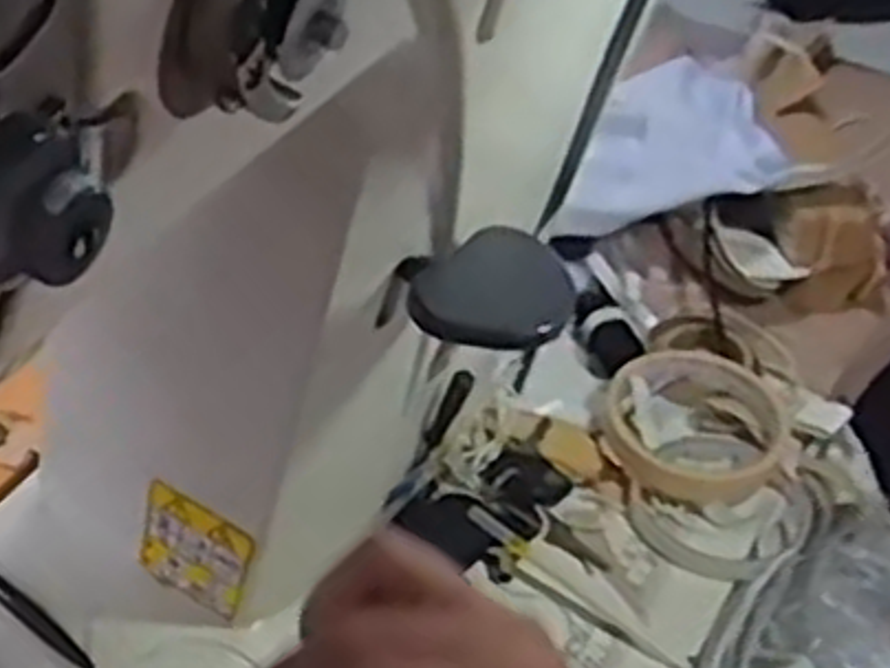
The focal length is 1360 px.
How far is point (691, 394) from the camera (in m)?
0.666
